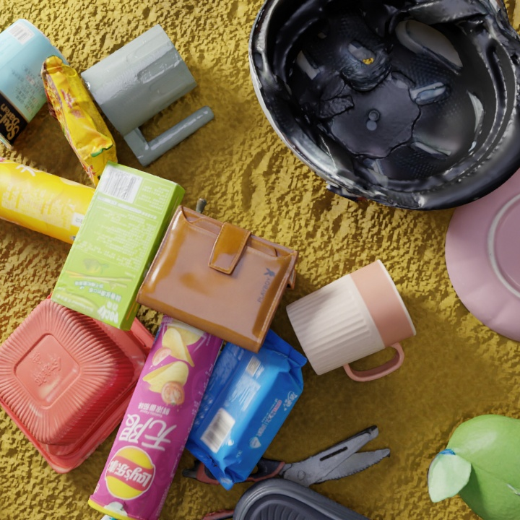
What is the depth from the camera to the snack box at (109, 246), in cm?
67.2
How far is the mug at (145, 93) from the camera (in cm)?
74.6
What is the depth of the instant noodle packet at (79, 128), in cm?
73.0
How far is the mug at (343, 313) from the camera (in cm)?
67.4
